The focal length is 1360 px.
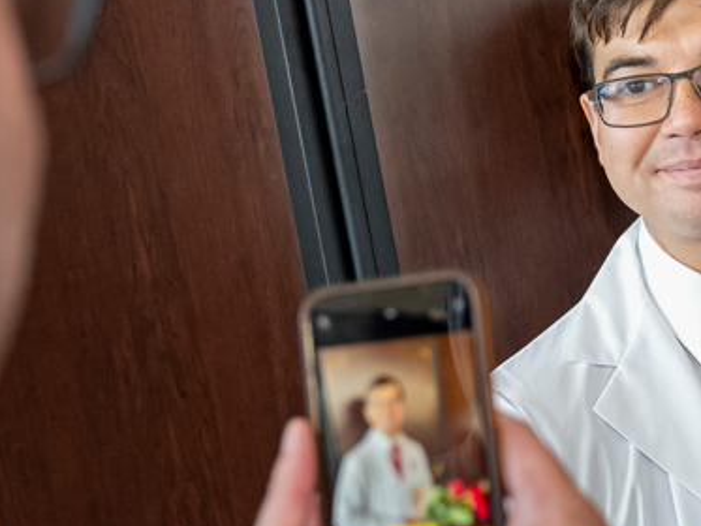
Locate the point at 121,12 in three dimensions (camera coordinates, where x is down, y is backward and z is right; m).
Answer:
(-0.27, -1.58, -0.25)

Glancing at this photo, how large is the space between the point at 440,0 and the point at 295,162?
0.26 meters

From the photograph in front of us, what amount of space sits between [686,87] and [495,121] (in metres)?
0.26

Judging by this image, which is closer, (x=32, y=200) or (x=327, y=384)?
(x=32, y=200)

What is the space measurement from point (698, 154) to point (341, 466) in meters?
0.84

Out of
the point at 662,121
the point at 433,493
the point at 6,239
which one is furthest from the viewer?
the point at 662,121

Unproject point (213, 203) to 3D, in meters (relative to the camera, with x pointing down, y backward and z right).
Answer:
(-0.07, -1.59, -0.15)

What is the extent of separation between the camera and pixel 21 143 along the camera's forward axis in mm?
520

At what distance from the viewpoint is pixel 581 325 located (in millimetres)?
1553

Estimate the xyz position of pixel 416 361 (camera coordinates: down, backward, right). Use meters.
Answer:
(0.06, -0.79, 0.04)

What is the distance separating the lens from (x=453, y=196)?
165 centimetres

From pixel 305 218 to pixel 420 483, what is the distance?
2.92 ft

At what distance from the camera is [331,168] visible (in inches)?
64.5

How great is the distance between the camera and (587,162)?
5.53ft

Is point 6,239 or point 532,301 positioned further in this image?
point 532,301

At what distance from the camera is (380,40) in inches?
64.5

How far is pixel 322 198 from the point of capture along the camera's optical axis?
1.62 meters

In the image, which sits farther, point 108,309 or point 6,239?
point 108,309

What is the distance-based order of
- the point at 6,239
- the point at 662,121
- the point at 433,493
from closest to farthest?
the point at 6,239
the point at 433,493
the point at 662,121

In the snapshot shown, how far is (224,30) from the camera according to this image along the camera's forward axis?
161cm

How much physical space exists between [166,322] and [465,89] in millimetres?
447

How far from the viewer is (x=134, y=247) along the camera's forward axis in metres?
1.57

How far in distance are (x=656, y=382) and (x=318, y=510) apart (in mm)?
796
